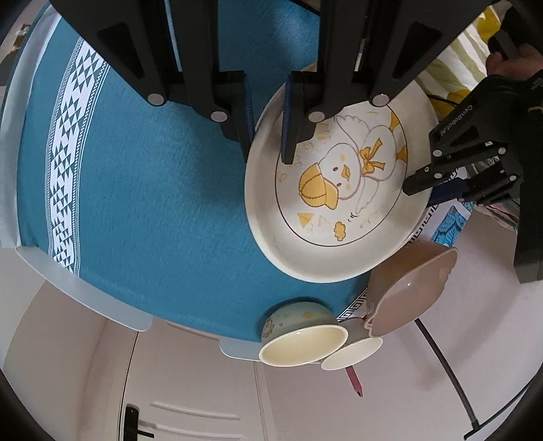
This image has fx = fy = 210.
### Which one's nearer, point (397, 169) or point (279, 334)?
point (397, 169)

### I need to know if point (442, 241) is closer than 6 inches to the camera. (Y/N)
N

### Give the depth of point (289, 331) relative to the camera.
around 7.5 inches

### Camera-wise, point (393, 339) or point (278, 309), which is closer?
point (278, 309)

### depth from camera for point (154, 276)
around 7.7 inches

